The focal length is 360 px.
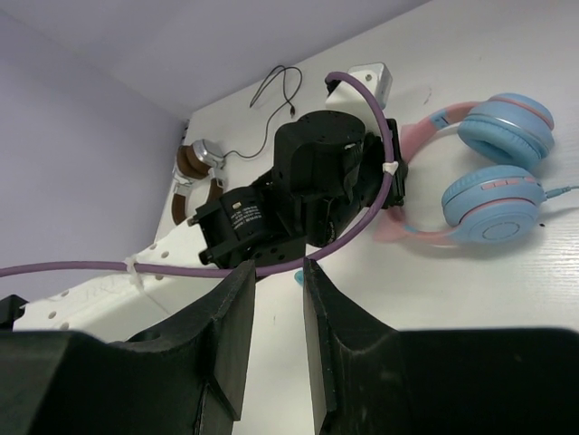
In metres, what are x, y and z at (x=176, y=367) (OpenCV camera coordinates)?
(-0.017, 0.022, 0.052)

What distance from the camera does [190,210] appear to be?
0.792 m

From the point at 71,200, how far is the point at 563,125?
0.881 meters

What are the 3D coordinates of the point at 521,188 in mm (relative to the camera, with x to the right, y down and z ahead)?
(202, -28, 310)

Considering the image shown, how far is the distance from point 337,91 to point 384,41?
334mm

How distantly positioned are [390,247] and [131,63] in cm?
74.0

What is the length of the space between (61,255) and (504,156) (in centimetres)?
83.0

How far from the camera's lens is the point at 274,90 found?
744mm

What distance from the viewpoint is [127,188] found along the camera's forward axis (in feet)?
2.894

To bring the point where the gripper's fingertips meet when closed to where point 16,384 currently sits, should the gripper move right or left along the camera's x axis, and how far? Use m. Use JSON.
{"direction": "left", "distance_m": 0.019}

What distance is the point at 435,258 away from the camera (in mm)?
411

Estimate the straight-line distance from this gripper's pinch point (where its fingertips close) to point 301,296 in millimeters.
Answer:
381

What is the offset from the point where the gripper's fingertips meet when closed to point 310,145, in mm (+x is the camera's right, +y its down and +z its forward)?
(19, -74, 114)

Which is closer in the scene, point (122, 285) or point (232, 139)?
point (122, 285)

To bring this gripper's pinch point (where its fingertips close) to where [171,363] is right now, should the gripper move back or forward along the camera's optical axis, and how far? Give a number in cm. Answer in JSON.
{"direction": "back", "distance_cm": 9.9}

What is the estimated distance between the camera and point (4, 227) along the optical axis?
69.4cm

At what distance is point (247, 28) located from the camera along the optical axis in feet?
2.220

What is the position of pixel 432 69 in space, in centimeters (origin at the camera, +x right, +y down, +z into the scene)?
(20.1, -21.4, 50.3)

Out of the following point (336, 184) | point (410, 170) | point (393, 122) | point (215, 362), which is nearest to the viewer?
point (215, 362)

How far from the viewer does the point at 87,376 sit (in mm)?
36

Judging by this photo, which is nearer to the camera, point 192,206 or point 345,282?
point 345,282

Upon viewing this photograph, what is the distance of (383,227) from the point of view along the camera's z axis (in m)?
0.469

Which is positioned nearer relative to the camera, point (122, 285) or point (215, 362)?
point (215, 362)

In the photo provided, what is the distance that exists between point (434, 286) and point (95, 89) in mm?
865

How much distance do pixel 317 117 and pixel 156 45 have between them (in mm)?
629

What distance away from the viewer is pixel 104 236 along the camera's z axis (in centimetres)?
83.3

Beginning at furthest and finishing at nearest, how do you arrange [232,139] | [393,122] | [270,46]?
[232,139], [270,46], [393,122]
